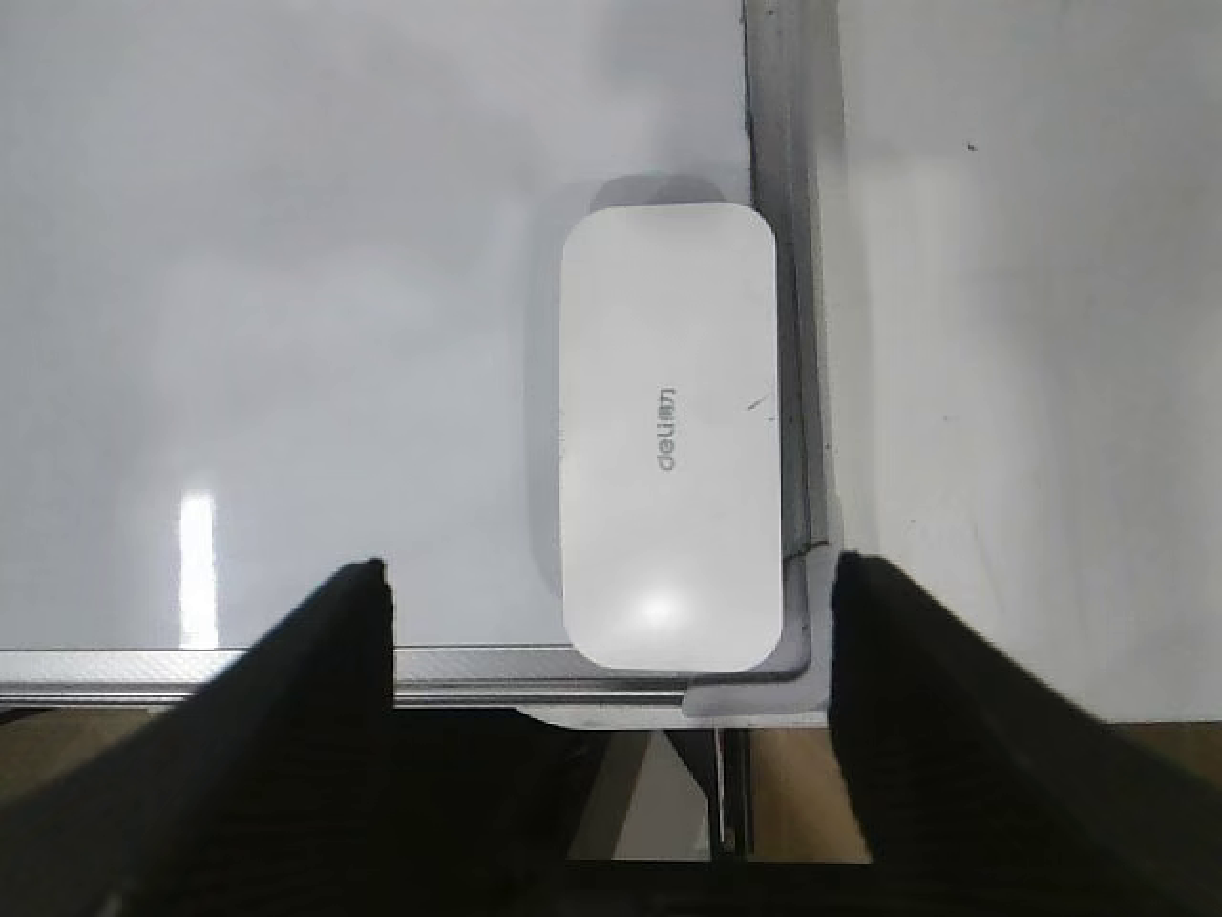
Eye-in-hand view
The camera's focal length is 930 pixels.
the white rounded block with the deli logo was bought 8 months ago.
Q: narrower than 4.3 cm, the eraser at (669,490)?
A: no
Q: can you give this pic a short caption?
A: white deli eraser resting on a board's corner
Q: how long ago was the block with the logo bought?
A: it was bought 8 months ago.
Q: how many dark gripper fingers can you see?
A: two
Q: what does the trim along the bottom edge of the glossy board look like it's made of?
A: silvery metal, probably aluminium
